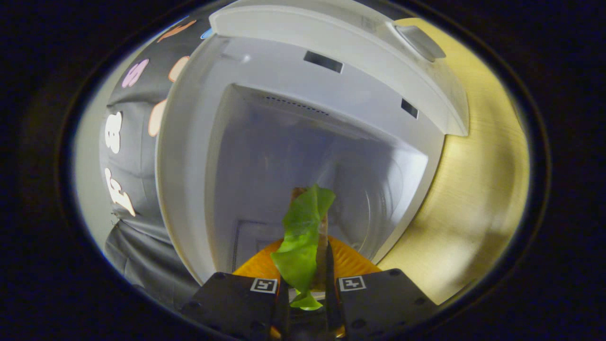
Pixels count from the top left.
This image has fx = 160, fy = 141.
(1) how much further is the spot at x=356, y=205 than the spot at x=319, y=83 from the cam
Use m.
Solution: Behind the spot at x=319, y=83, at a greater camera distance, sits the spot at x=356, y=205, by 0.133 metres.
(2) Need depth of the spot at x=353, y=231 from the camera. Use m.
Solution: From where the picture was taken, the spot at x=353, y=231 is about 0.194 metres away.
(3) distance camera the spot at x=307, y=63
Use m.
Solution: The z-distance from the camera to the spot at x=307, y=63 is 0.062 metres.
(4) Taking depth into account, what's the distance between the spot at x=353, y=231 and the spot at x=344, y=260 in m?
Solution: distance from the spot at x=353, y=231 to the spot at x=344, y=260 is roughly 0.115 metres
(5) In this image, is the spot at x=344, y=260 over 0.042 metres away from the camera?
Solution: Yep
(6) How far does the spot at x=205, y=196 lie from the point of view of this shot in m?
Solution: The camera is separated from the spot at x=205, y=196 by 0.074 metres.
